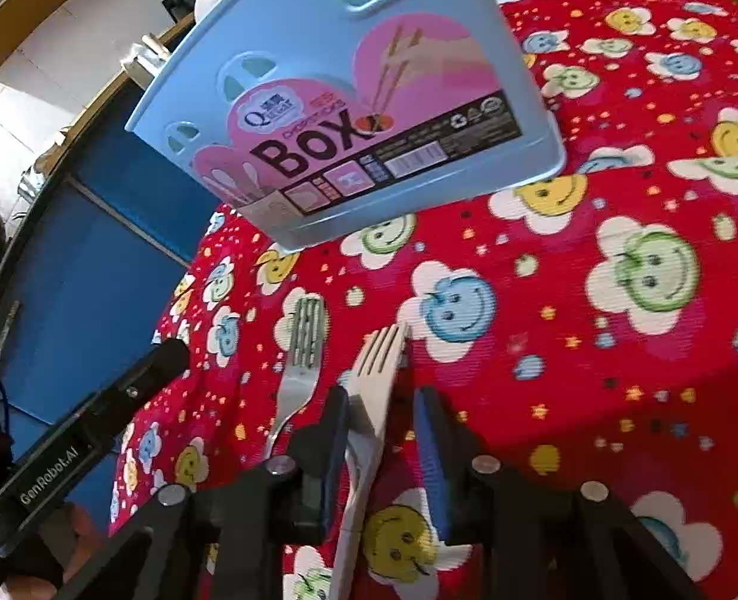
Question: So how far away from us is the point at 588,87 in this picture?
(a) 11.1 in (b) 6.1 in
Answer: (b)

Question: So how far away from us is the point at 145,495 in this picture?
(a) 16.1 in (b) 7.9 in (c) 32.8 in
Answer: (b)

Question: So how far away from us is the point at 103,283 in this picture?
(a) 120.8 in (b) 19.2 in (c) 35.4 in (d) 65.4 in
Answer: (b)

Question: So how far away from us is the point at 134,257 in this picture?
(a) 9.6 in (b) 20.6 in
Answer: (b)

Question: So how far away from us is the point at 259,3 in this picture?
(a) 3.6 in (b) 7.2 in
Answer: (a)

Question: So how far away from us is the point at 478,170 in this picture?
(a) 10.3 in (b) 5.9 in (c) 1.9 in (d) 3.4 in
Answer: (b)

